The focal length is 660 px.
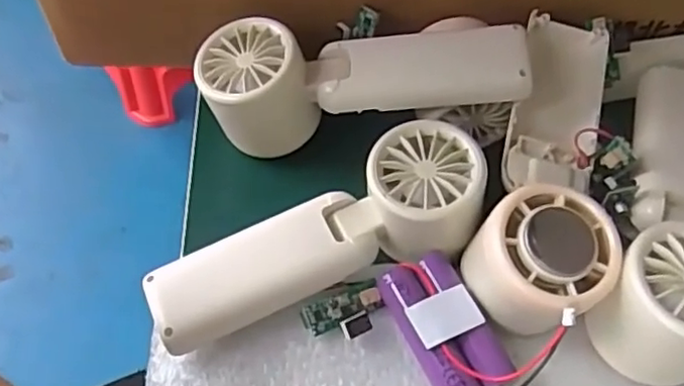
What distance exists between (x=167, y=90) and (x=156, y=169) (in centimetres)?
15.7

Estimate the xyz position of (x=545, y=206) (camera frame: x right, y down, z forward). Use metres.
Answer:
(0.086, 0.006, 0.278)

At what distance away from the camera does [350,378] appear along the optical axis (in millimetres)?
292

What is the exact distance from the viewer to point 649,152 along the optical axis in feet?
1.050

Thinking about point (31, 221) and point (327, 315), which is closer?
point (327, 315)

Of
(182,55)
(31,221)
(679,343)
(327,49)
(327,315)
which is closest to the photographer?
(679,343)

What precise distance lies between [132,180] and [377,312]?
1.037m

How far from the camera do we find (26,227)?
3.797 feet

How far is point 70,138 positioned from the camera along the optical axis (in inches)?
49.71

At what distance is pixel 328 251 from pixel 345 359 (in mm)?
49

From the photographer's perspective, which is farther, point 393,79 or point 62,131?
point 62,131

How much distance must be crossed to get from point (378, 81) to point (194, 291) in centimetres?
13.4

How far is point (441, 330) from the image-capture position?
0.281 metres

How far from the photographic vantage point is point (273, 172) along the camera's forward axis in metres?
0.366

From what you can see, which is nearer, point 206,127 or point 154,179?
point 206,127

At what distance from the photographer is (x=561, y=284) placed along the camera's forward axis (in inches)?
10.50

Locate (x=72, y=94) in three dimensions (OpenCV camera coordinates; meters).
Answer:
(-0.522, -0.190, 1.267)

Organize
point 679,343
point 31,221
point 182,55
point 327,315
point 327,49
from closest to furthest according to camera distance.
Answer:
point 679,343, point 327,315, point 327,49, point 182,55, point 31,221

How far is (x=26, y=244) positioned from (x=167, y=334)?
0.984 metres

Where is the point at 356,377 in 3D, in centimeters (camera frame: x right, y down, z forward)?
(0.7, 8.2, 29.3)

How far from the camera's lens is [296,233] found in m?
0.305

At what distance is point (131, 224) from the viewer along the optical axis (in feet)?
3.900

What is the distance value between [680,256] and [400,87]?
5.73 inches
